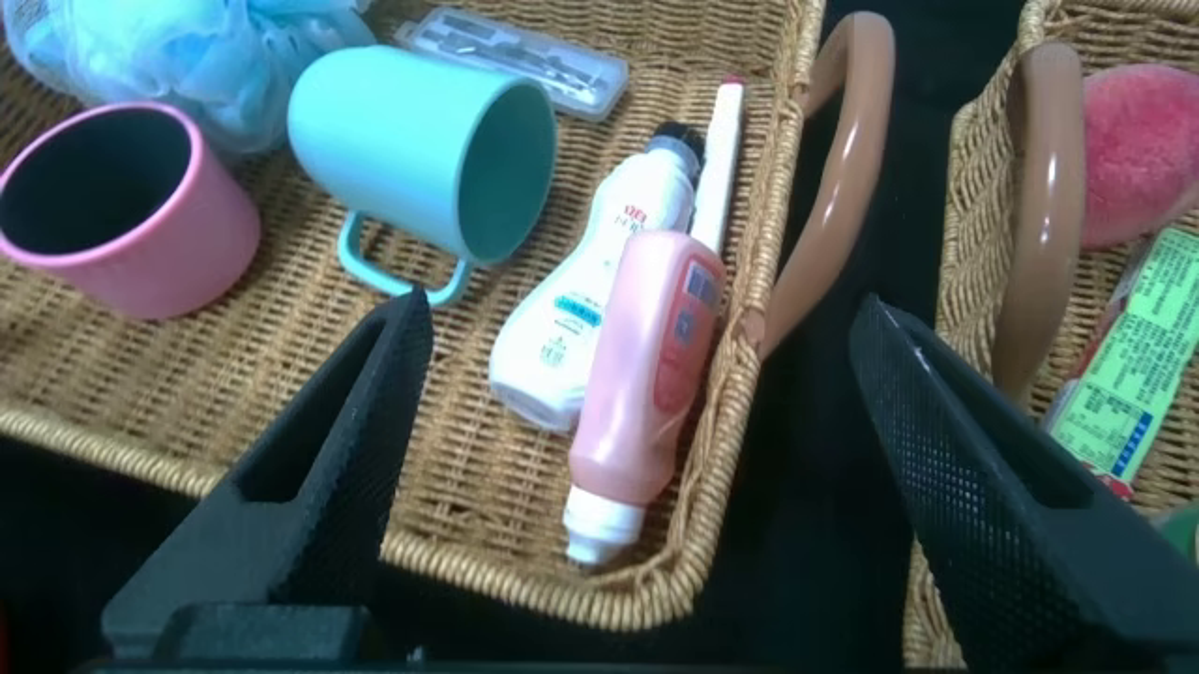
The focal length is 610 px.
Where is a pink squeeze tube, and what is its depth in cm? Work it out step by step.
Position in the image: (664, 300)
Endpoints: (610, 308), (713, 335)
Span in pixels = √((713 − 610)² + (335 − 308)²) = 106 px
True span ≈ 3.9 cm
Depth = focal length × true span / span in pixels = 610 × 3.9 / 106 = 22.4 cm
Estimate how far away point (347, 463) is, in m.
0.09
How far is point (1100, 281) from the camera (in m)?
0.27
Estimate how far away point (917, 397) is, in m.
0.11
